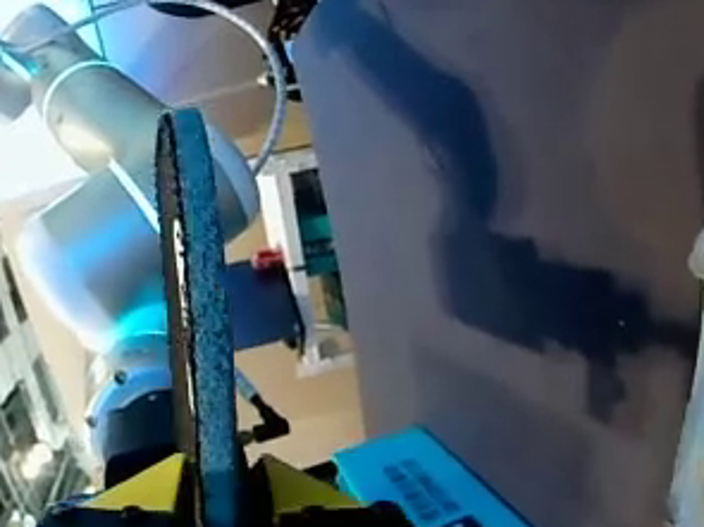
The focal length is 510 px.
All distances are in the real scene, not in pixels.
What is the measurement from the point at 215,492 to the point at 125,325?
275mm

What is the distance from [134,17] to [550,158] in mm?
1695

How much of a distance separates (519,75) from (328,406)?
8.012 ft

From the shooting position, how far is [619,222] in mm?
304

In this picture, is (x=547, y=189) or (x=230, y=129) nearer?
(x=547, y=189)

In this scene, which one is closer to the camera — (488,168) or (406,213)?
(488,168)

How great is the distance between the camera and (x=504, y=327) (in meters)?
0.471

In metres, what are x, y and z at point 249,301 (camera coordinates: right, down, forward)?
(-0.355, 0.133, 1.728)

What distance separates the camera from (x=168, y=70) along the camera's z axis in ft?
5.743

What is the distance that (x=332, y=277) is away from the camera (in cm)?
189.6

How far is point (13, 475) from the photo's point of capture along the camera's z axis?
18.579ft

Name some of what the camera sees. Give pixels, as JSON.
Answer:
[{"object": "insole", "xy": [194, 277]}]

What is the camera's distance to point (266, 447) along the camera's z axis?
253.0 centimetres

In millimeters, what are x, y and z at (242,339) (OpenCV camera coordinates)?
(-367, 260, 1670)

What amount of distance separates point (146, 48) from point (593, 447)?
6.078ft

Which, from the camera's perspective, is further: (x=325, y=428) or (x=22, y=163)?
(x=325, y=428)

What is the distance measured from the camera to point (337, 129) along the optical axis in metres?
0.789

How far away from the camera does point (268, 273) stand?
5.858ft
